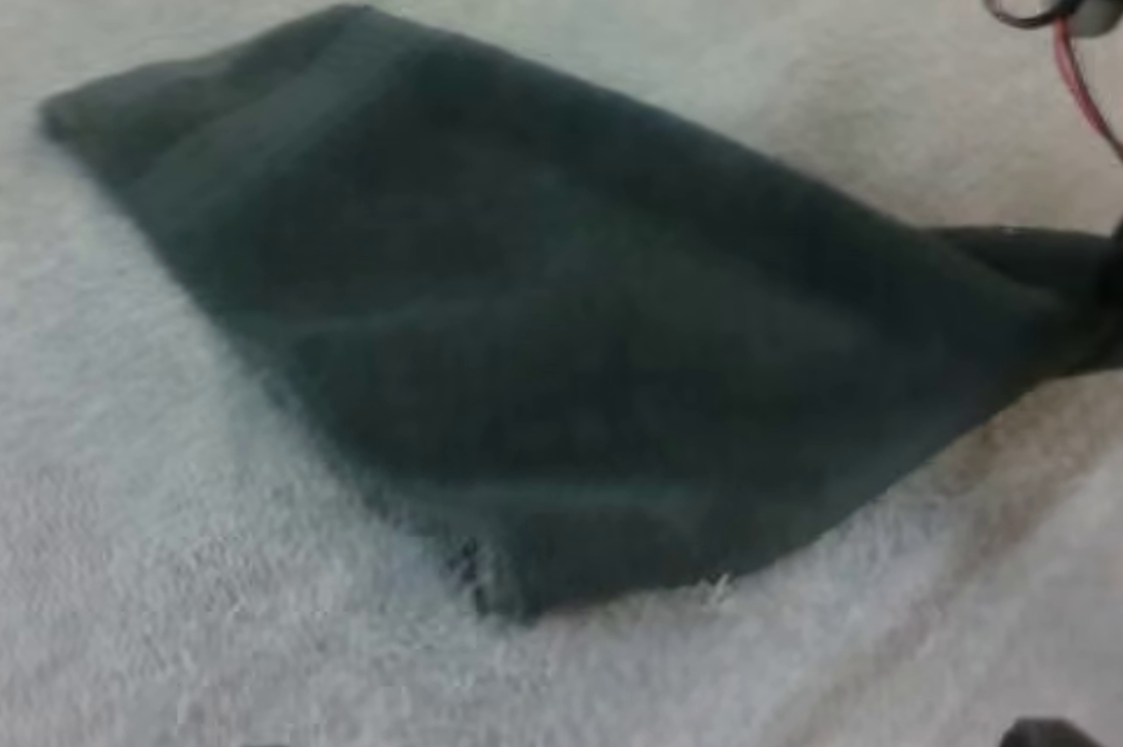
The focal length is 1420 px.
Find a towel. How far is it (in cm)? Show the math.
Pixel: (552, 372)
Edges: (40, 113), (869, 497)
Apparent span = √((869 − 40)² + (497 − 113)²) = 914 px
Real span ≈ 27.1 cm
Depth = focal length × real span / apparent span = 1420 × 27.1 / 914 = 42.1 cm
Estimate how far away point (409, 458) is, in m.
0.40
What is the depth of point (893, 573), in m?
0.41
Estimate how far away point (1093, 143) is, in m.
0.51
